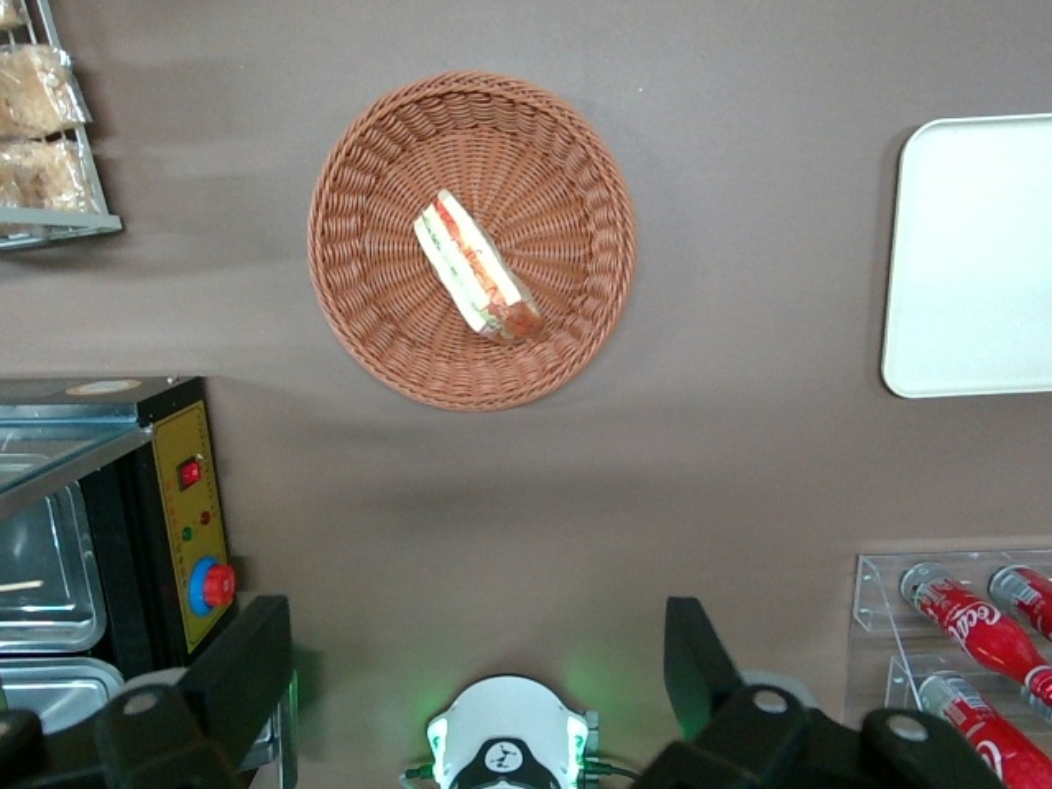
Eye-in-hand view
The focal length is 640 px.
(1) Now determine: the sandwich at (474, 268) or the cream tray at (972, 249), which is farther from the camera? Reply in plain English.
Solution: Out of the sandwich at (474, 268) and the cream tray at (972, 249), the one further from the camera is the cream tray.
